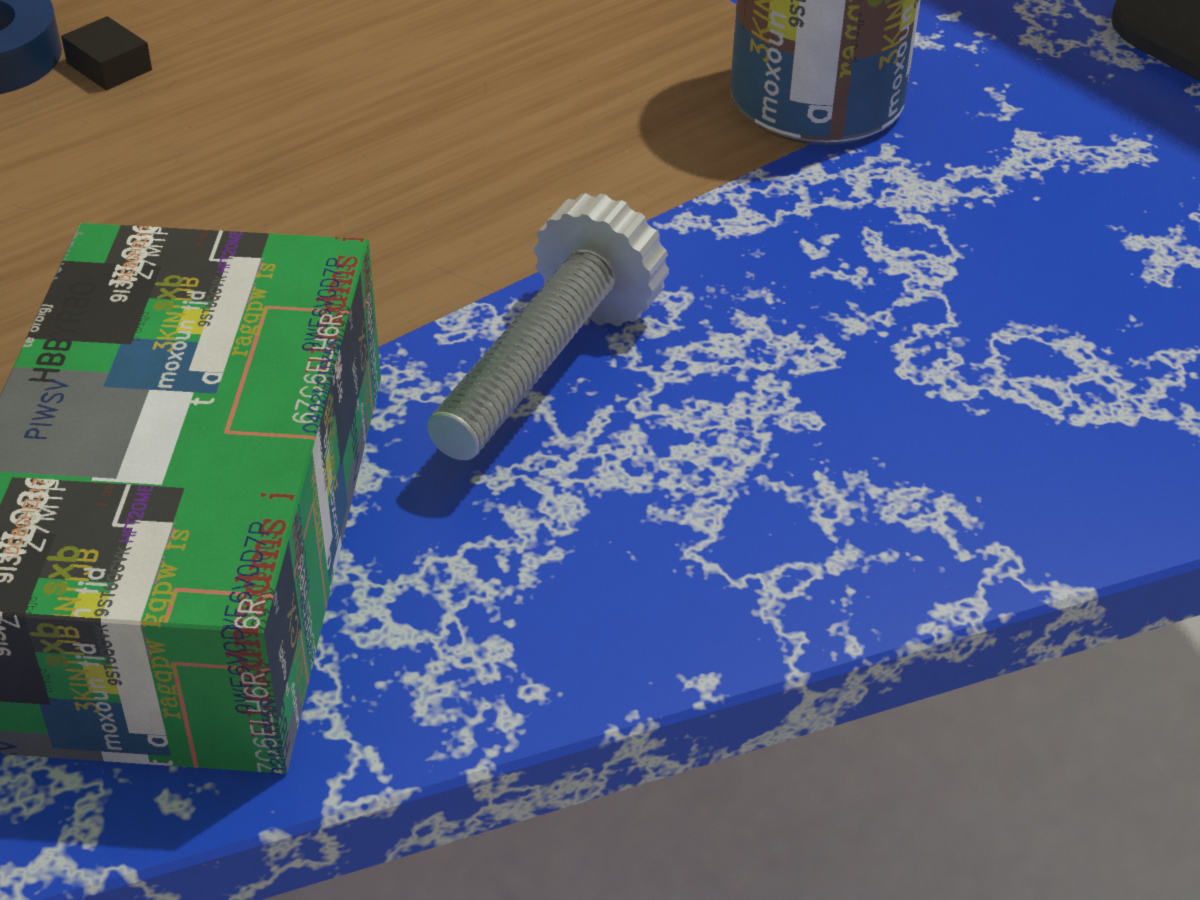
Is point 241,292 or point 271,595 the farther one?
point 241,292

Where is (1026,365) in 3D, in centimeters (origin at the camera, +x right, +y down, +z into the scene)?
(15.3, -3.0, 66.9)

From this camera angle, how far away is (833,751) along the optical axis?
1.346 meters

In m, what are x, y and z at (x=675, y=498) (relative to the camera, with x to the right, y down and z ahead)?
(0.025, 0.016, 0.617)

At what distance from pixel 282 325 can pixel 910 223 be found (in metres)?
0.271

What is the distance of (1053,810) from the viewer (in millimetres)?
1311

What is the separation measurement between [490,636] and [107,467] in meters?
0.126

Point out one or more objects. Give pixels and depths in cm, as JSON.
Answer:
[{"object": "box", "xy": [179, 492], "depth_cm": 52.6}, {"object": "bolt", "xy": [583, 281], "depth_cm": 64.9}]

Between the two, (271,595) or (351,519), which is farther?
(351,519)

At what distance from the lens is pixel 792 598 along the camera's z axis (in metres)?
0.585

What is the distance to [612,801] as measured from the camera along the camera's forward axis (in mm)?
1311

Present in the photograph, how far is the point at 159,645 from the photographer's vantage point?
497 millimetres

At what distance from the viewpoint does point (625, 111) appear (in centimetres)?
78.3

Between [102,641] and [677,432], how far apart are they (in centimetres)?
22.2

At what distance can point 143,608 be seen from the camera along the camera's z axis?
0.495 m

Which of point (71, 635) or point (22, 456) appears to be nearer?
point (71, 635)

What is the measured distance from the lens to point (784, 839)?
1.290 m

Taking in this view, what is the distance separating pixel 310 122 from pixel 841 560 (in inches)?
12.43
